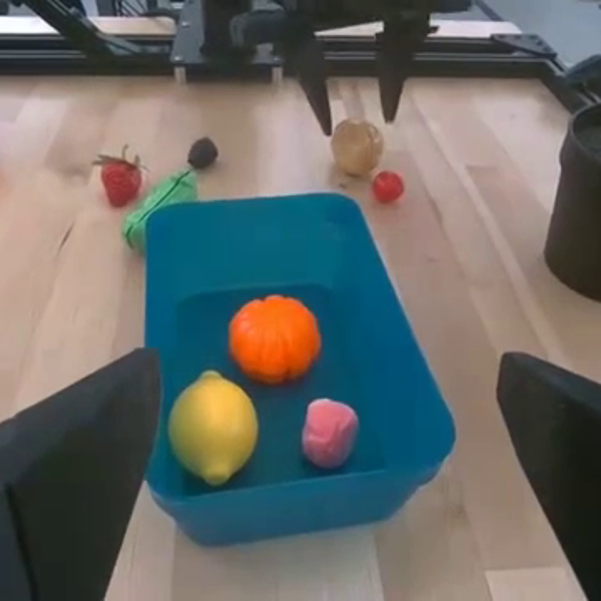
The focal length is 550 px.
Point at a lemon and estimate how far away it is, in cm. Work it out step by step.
Pixel: (211, 424)
Opposite edges: (179, 394), (247, 463)
Apparent span = sqrt((247 - 179)**2 + (463 - 394)**2) = 97 px
True span ~ 4.6 cm
Depth = focal length * true span / apparent span = 550 * 4.6 / 97 = 26.1 cm
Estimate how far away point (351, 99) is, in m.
0.589
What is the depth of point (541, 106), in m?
0.593
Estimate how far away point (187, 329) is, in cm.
34.4
